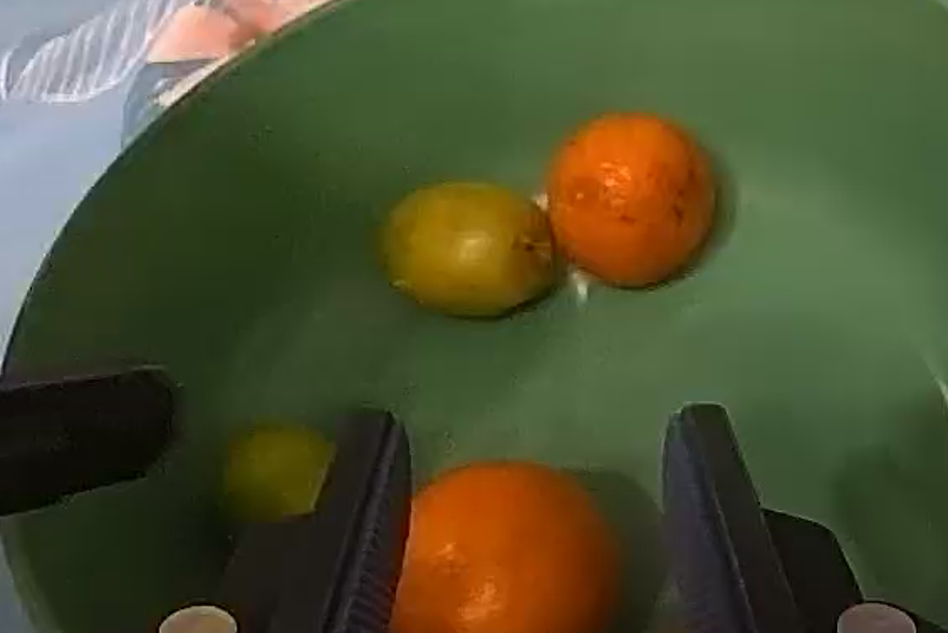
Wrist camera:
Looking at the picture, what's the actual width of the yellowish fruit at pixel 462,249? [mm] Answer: 44 mm
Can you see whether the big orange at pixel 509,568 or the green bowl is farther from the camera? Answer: the green bowl
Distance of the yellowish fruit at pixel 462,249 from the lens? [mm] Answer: 246 mm
